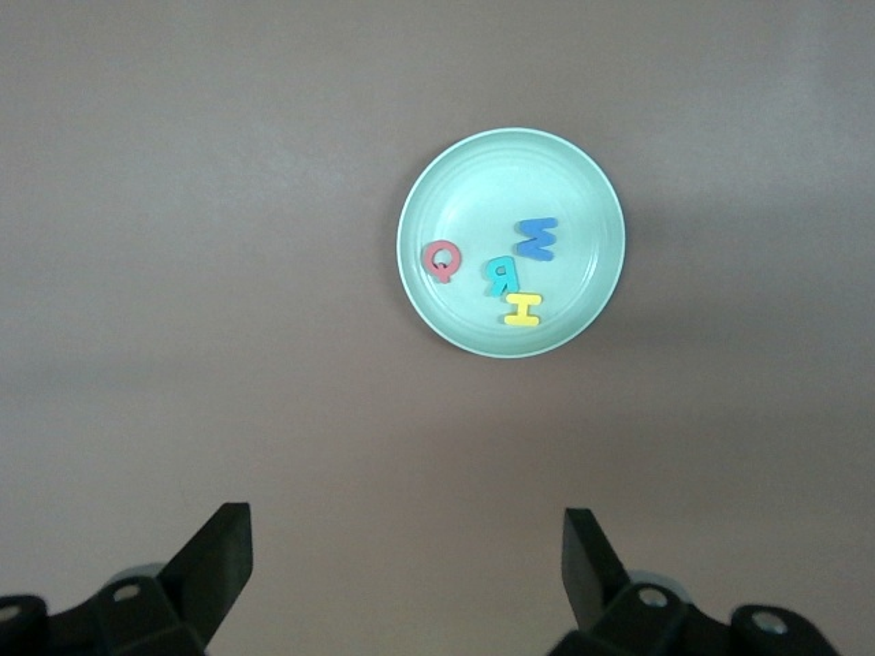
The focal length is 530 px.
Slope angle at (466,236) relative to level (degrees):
1°
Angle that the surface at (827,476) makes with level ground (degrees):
0°
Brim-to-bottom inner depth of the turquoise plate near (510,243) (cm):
2 centimetres
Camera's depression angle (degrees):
77°
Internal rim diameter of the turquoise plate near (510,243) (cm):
19 centimetres
